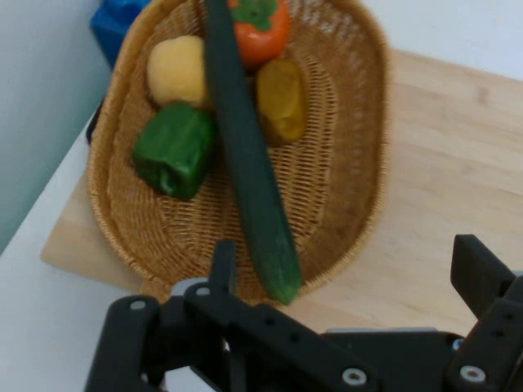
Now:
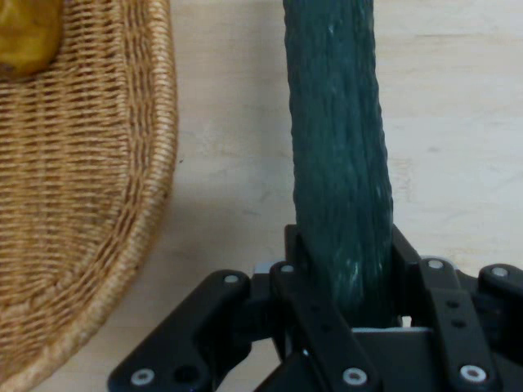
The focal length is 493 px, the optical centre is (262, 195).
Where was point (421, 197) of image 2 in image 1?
hidden
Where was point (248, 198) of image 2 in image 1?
[387, 248]
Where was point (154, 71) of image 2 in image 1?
[381, 167]
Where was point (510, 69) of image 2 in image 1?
out of view
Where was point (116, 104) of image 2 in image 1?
[324, 174]
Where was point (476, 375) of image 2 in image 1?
on the gripper
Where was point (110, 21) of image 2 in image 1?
[329, 129]
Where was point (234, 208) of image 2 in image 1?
[378, 251]
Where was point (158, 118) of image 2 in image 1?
[380, 190]
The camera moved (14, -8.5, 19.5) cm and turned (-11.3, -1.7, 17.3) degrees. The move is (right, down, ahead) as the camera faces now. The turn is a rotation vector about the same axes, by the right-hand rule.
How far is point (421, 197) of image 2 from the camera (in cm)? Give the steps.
Match in image 1: hidden, so can't triangulate
Depth ≈ 27.0 cm
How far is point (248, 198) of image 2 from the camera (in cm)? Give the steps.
Match in image 1: (387, 248)
Lens distortion: small
With the camera's turn undone = (387, 248) rotated by (11.3, 1.7, -17.3) degrees = (399, 110)
Parallax in x = 399 - 248 = 151 px
Pixels from centre = 399 - 262 = 137 px
Depth = (focal length · move right - pixels from centre · move ahead) / parallax = (493 · 14 - 137 · 19.5) / 151 = (6902 - 2671.5) / 151 = 4230.5 / 151 = 28.0 cm
